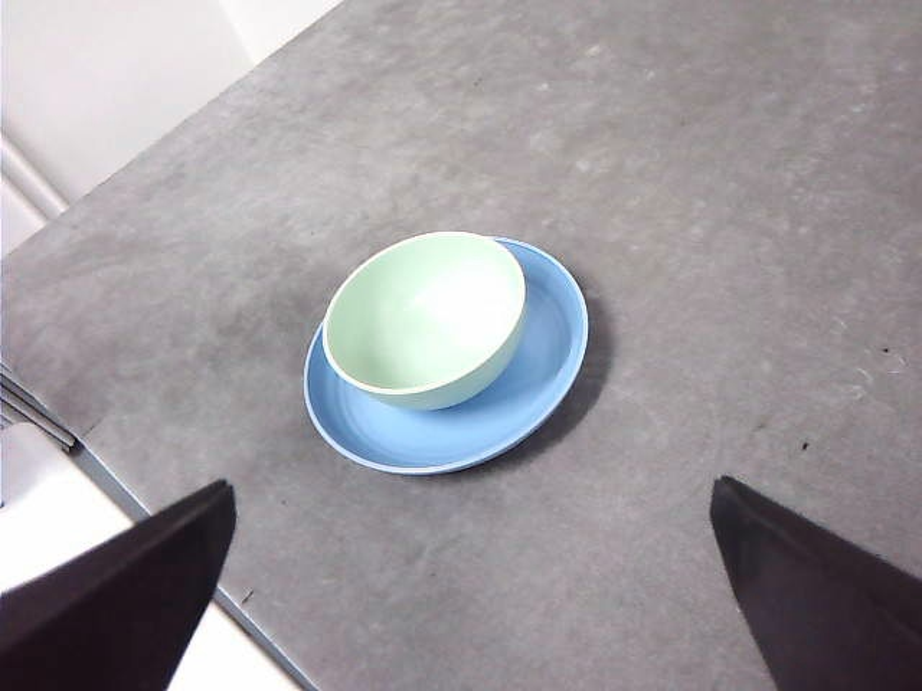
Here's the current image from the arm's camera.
Looking at this frame, should the TCP go left to align with the blue plate at (555, 337)?
no
whats the distance gripper tips -> the green bowl at (424, 315)
I need it in cm. Leave out the unit.
35.5
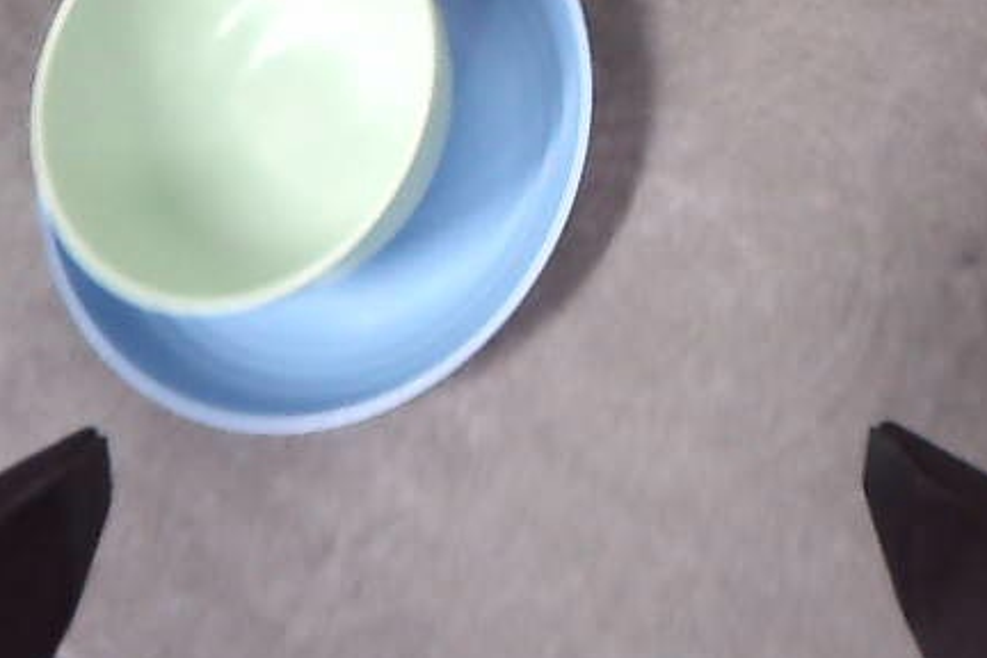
Looking at this frame, should the TCP go left to align with the bowl at (236, 78)?
yes
whats the distance gripper tips -> the plate at (512, 124)
I need it in cm. Leave out the unit.
21.2
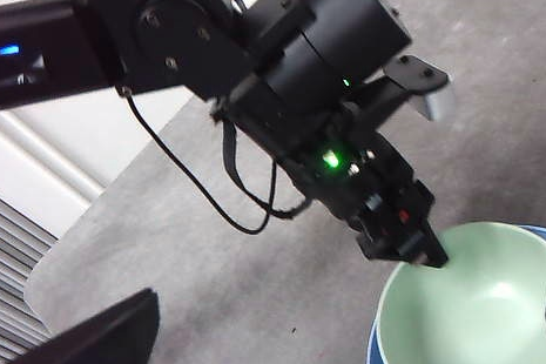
Looking at this frame, should the TCP go left to align with the bowl at (478, 332)?
no
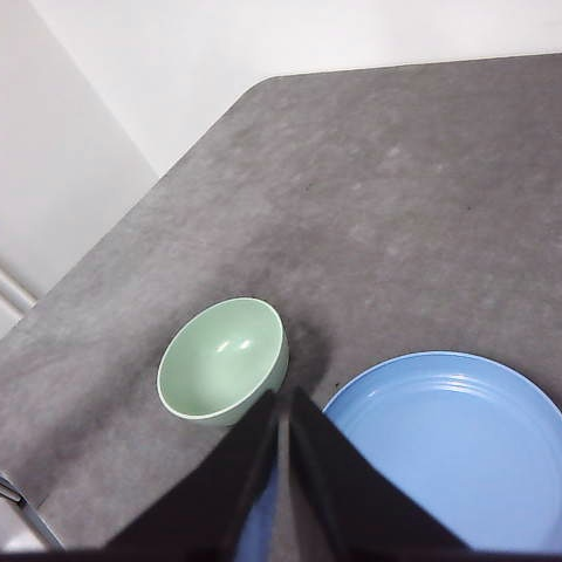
Looking at this frame, should the TCP go left to align with the bowl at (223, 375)?
yes
